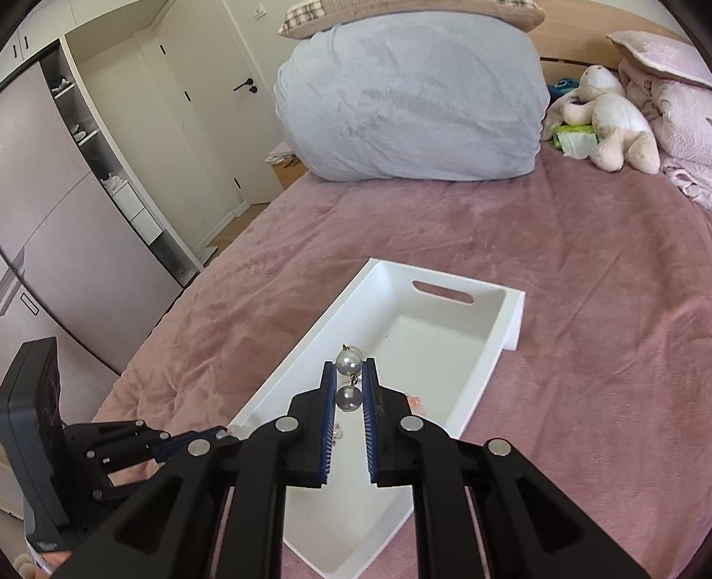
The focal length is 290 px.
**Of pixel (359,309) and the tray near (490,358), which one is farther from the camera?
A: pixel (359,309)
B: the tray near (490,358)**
A

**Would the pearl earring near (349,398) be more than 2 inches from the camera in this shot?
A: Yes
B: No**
A

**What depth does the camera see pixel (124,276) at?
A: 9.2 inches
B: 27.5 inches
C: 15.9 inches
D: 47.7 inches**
D

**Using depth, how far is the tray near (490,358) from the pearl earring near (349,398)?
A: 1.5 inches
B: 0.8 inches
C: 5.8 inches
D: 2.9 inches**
C

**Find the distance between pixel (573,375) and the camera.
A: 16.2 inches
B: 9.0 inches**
B

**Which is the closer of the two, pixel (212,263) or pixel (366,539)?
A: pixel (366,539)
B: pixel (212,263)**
A

